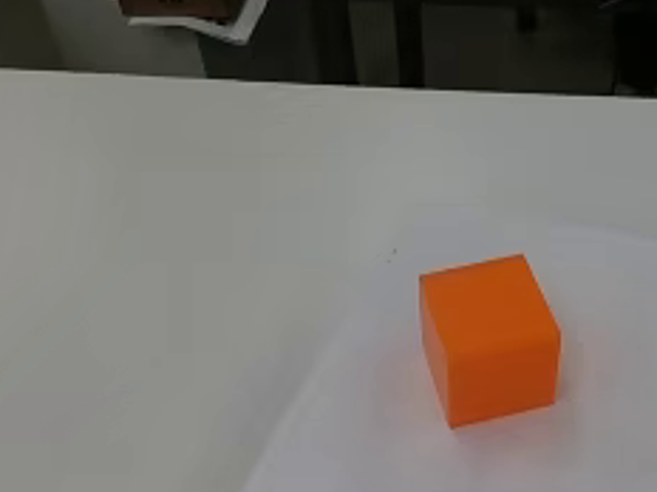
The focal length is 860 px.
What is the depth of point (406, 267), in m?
0.466
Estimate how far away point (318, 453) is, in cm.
38.4
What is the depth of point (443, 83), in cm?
223.7
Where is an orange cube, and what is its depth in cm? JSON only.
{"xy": [491, 332], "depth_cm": 36.5}
